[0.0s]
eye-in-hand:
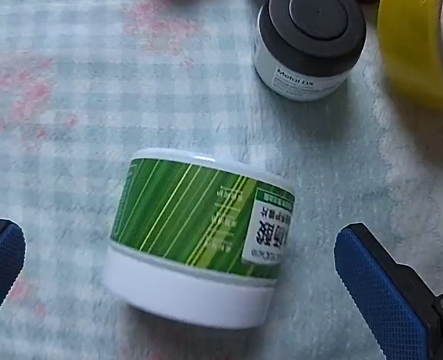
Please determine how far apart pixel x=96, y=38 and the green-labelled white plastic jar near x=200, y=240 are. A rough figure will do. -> 14 cm
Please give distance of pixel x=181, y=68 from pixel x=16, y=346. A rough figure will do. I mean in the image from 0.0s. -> 17 cm
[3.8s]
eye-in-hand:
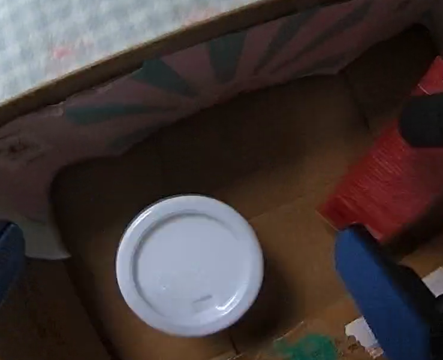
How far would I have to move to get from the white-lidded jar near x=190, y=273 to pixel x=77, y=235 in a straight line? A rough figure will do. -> 9 cm
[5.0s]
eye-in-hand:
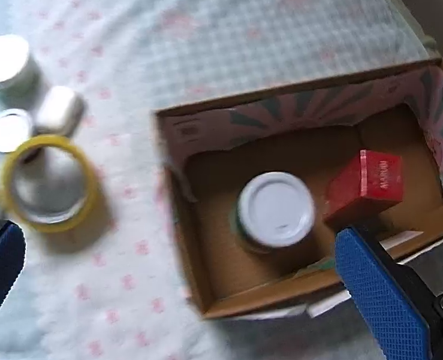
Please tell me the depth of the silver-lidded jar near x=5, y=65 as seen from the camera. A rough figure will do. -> 36 cm
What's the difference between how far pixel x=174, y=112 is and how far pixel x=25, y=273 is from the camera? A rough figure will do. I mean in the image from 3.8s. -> 4 cm
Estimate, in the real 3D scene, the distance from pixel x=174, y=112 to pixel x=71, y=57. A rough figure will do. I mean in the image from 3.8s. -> 9 cm
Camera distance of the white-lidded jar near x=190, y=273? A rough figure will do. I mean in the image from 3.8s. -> 17 cm
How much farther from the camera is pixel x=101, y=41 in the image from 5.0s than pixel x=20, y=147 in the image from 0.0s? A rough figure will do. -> 25 cm
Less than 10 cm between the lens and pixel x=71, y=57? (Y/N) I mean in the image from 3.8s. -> N
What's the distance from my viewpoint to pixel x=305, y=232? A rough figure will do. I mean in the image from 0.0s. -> 18 cm
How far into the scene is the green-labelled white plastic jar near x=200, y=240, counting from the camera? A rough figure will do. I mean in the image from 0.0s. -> 12 cm
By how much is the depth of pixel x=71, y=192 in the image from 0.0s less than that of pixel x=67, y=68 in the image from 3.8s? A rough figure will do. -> 5 cm
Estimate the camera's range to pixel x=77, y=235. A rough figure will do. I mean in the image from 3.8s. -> 21 cm
